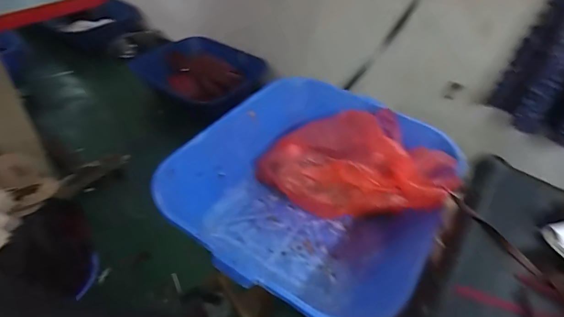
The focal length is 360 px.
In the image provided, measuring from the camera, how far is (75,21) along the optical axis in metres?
2.478

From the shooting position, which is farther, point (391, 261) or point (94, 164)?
point (94, 164)

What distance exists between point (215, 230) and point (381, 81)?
1.057m

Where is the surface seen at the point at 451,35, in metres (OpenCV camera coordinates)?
(0.626, -0.456, 1.346)

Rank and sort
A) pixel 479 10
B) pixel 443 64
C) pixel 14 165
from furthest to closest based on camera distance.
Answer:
pixel 443 64
pixel 479 10
pixel 14 165

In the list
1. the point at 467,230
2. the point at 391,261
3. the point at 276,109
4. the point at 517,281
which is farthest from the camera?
the point at 276,109

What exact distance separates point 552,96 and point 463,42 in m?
0.354

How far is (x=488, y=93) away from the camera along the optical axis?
1309 mm

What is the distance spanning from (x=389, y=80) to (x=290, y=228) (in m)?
0.951

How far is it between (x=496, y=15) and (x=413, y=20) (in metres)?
0.276

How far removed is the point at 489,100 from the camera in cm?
132.8

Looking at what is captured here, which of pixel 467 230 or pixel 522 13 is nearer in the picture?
pixel 467 230

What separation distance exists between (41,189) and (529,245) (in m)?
1.097

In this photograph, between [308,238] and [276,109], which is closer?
[308,238]

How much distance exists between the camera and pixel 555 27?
106.1 centimetres

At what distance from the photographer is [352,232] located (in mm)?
842

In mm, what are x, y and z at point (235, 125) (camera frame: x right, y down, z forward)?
(-115, -82, 904)

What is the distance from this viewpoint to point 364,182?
80.7 cm

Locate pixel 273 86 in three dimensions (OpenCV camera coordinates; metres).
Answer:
(-0.022, -0.187, 0.949)

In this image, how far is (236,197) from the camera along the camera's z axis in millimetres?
901

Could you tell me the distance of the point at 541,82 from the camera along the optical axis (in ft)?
3.705

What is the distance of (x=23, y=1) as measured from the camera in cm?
124.4

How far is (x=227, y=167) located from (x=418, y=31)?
38.23 inches
